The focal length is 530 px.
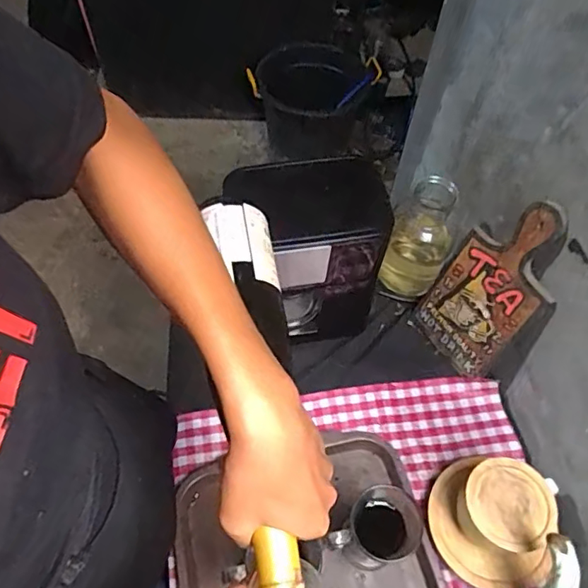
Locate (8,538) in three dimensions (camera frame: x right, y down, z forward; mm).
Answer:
(-170, 146, 317)

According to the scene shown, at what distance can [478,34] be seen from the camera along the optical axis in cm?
77.7

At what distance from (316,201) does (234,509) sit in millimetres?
419

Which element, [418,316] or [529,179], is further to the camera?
[418,316]

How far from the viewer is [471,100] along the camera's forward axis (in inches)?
33.39

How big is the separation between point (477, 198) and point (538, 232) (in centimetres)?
19.2

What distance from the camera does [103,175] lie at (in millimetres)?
338

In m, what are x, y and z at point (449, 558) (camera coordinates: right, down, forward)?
(0.191, 0.325, 0.653)

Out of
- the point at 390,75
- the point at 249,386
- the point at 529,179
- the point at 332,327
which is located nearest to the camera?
the point at 249,386

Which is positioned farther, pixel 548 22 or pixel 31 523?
pixel 548 22

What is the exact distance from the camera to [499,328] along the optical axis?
0.735 meters

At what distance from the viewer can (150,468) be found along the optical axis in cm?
53.1

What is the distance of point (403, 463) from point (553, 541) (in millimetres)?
236

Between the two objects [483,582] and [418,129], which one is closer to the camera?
[483,582]

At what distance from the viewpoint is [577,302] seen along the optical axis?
621 millimetres

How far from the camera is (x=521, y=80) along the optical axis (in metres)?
0.712

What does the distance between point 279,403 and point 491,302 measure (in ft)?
1.630

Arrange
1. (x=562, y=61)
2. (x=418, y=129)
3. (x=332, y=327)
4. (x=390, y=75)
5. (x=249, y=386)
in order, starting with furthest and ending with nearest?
(x=390, y=75)
(x=418, y=129)
(x=332, y=327)
(x=562, y=61)
(x=249, y=386)

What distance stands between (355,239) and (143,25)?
5.435 ft

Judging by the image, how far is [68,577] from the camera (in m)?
0.390

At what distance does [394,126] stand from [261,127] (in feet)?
2.247

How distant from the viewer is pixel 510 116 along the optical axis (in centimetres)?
74.7

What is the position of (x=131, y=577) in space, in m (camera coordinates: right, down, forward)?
(-0.149, 0.259, 0.484)
